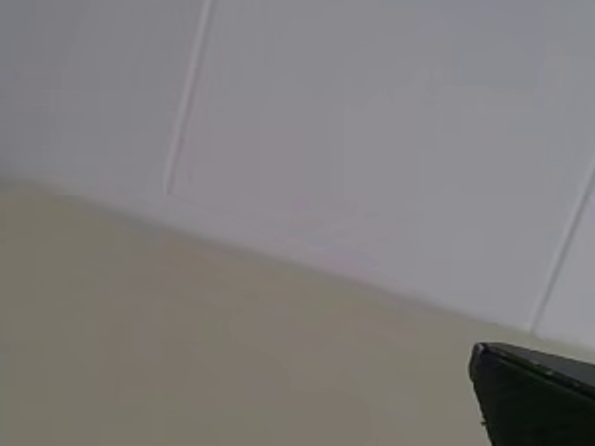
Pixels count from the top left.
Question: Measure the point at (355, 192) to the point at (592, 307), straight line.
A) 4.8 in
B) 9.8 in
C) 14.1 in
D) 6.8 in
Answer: B

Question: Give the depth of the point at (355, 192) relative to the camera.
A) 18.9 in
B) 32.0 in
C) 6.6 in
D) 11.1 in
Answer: B

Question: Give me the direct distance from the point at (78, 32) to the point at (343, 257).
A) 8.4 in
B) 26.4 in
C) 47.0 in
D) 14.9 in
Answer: D

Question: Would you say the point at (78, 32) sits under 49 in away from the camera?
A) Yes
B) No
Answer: A

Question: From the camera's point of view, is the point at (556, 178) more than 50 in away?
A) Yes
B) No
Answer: B

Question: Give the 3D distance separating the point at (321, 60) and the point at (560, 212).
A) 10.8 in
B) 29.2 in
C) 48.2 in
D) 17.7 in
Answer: A

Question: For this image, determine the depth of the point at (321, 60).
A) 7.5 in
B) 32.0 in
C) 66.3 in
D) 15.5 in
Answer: B

